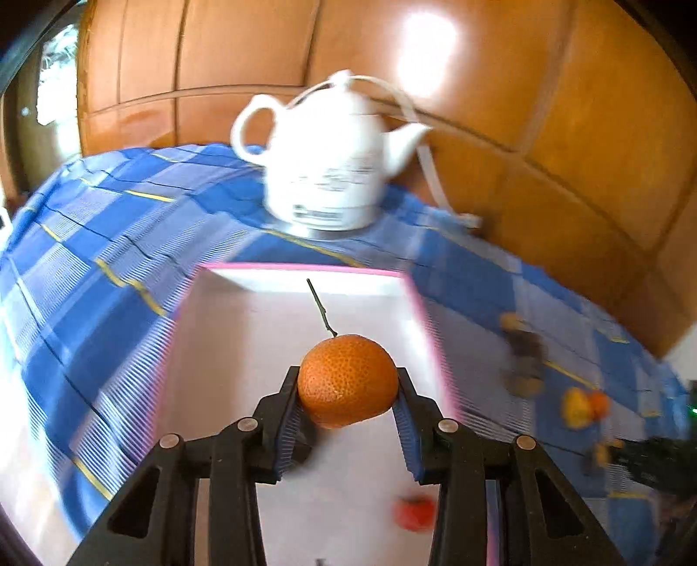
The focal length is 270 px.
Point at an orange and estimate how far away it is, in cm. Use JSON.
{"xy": [347, 378], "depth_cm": 9.1}
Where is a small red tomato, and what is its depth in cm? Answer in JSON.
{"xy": [414, 513], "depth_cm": 11.4}
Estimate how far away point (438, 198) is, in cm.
42.0
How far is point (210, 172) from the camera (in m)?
0.402
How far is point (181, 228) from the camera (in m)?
0.267
